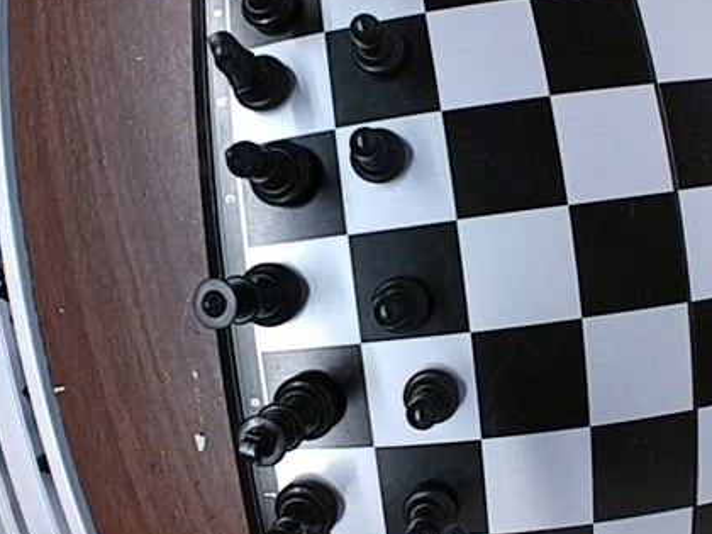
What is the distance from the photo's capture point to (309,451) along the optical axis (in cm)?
17.0

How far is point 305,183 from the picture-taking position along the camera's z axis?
16.2 cm

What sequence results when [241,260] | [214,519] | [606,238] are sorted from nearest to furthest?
[606,238] → [241,260] → [214,519]

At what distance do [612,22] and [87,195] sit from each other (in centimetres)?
19.5

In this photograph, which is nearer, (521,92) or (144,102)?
(521,92)

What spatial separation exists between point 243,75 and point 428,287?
78 millimetres

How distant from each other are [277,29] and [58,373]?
0.16 meters

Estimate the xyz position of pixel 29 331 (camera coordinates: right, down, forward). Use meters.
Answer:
(-0.138, 0.028, 0.216)

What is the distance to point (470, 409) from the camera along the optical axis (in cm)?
15.8

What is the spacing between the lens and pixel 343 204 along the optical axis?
0.543ft

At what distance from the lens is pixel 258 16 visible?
16.4cm

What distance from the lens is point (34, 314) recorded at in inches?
8.50

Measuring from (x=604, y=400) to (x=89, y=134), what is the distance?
0.21 m

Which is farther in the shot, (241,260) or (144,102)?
(144,102)

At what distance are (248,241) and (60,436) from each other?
129 millimetres

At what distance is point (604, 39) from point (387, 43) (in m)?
0.06

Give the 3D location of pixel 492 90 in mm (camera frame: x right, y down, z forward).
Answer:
(39, -50, 155)

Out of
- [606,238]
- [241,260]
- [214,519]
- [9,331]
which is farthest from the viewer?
[9,331]

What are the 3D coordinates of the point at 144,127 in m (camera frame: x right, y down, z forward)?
(-0.079, -0.051, 0.201)

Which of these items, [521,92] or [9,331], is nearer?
[521,92]

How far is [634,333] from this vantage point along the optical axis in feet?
0.48

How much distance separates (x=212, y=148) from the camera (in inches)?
6.93

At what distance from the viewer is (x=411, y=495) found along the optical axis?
0.16 m
